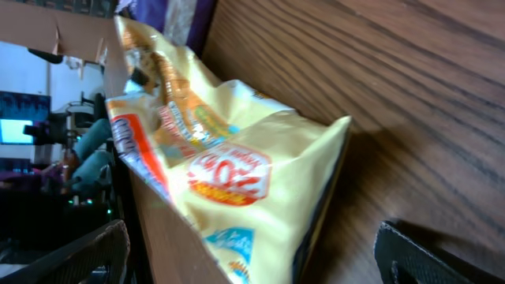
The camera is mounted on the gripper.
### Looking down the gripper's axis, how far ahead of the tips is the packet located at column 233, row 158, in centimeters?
2.1

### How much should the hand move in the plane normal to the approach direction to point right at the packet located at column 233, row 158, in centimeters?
left 0.7, up 2.1

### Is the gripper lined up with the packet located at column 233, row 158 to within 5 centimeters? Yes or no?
yes

